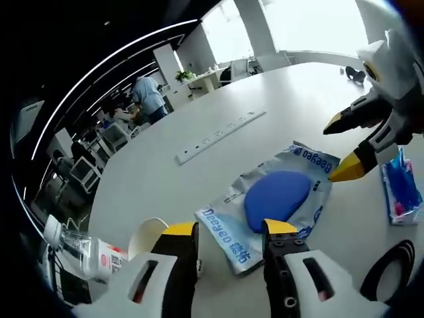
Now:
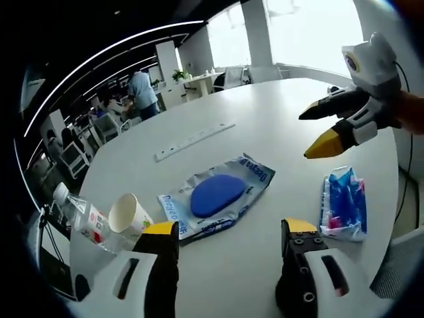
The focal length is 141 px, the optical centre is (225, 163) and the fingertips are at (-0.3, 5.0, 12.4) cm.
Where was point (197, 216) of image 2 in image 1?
[260, 232]
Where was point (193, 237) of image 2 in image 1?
[261, 263]
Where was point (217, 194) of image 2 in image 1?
[279, 197]
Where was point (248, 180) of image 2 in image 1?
[310, 174]
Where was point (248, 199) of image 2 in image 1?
[319, 198]
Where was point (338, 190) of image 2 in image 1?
[394, 173]
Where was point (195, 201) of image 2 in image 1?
[251, 211]
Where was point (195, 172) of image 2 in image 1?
[240, 173]
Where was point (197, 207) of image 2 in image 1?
[256, 220]
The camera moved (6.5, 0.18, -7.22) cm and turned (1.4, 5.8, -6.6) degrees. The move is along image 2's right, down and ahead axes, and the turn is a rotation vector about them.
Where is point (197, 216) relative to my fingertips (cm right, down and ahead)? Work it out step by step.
In image 1: (260, 232)
Lens distortion: too large to triangulate
Depth ≈ 22.8 cm
Right of the camera ≈ -4.8 cm
Down from the camera ≈ 9.2 cm
Offset = (right, down, depth) - fingertips = (-4.8, 9.2, 22.8) - (-0.3, 5.0, 12.4) = (-4.5, 4.2, 10.4) cm
Between the fingers? no
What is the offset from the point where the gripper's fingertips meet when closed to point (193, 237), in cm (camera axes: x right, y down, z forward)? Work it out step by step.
In image 1: (261, 263)
Lens distortion: too large to triangulate
Depth ≈ 19.9 cm
Right of the camera ≈ -5.1 cm
Down from the camera ≈ 12.0 cm
Offset = (right, down, depth) - fingertips = (-5.1, 12.0, 19.9) - (-0.3, 5.0, 12.4) = (-4.8, 7.0, 7.5) cm
Between the fingers? no
